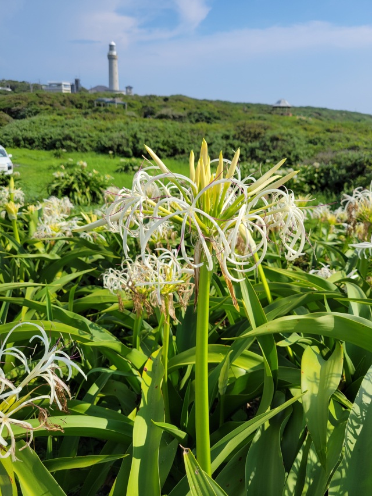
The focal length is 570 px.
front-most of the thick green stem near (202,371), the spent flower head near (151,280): The thick green stem
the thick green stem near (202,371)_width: 0.8 in
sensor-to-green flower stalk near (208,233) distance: 36.6 in
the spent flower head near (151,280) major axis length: 8.3 in
